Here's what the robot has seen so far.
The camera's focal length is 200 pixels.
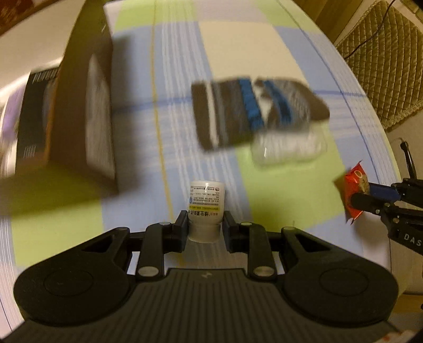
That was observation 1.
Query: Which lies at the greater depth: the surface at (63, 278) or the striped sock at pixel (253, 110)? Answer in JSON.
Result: {"answer": "striped sock at pixel (253, 110)"}
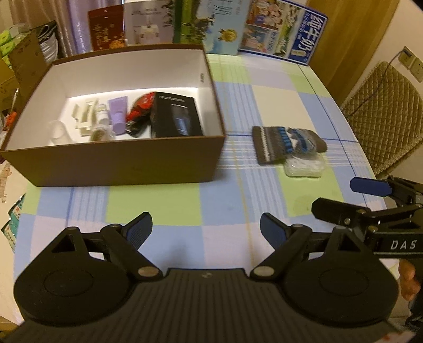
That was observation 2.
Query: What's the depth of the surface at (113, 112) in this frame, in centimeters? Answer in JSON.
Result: {"answer_cm": 33.9}
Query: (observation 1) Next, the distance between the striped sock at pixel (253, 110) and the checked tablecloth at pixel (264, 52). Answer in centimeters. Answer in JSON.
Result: {"answer_cm": 15.6}
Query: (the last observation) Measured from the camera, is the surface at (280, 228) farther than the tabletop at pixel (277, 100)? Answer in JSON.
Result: {"answer": false}
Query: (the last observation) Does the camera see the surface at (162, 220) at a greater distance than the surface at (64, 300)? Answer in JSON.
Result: {"answer": true}
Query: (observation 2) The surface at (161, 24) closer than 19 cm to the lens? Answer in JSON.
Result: {"answer": false}
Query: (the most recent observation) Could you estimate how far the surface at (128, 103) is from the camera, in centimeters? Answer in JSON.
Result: {"answer_cm": 38.5}
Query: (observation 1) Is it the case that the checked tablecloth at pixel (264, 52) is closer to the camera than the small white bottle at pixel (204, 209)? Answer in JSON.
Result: {"answer": false}
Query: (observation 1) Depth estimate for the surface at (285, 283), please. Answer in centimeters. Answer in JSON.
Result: {"answer_cm": 5.1}
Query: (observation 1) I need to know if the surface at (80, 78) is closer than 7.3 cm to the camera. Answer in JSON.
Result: {"answer": false}
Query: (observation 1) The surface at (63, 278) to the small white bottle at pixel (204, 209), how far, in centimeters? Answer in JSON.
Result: {"answer_cm": 10.3}
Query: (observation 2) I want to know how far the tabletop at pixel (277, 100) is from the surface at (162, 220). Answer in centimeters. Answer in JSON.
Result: {"answer_cm": 38.6}
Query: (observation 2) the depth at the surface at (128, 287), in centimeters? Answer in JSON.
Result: {"answer_cm": 5.0}
